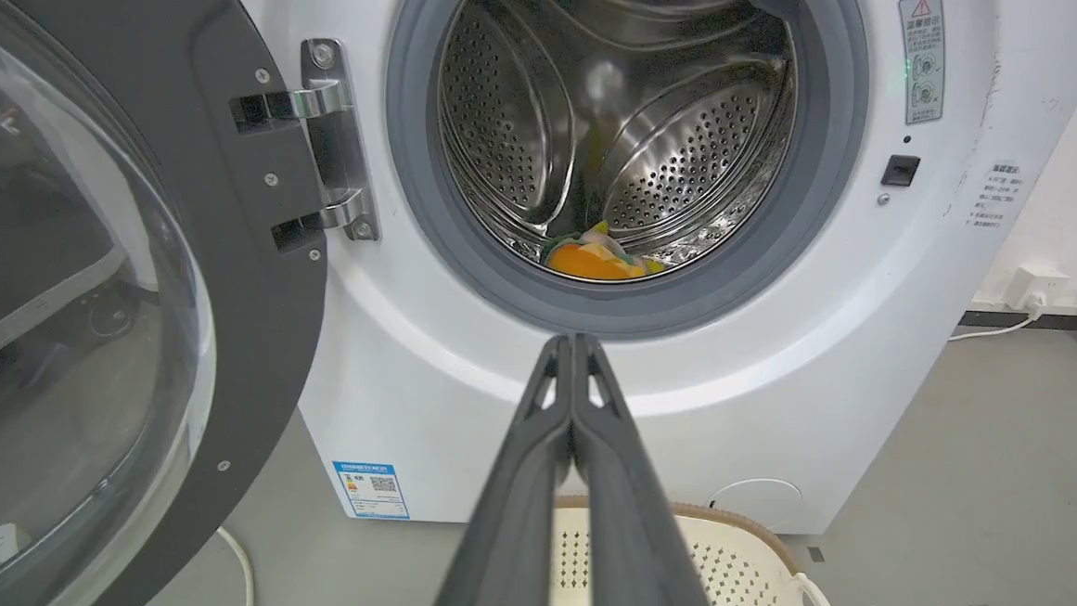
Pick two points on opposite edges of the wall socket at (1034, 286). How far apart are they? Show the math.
True span ≈ 10.2 cm
Edges: (1022, 310), (1046, 267)
Span in pixels = √((1046 − 1022)² + (310 − 267)²) = 49 px
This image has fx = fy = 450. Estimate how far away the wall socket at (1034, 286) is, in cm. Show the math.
Distance from the camera = focal length × true span / span in pixels = 450 × 10.2 / 49 = 93.7 cm
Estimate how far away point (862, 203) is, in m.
0.34
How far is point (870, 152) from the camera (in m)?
0.32
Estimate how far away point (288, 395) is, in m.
0.33
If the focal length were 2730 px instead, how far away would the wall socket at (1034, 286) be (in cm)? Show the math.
Distance from the camera = focal length × true span / span in pixels = 2730 × 10.2 / 49 = 568.3 cm
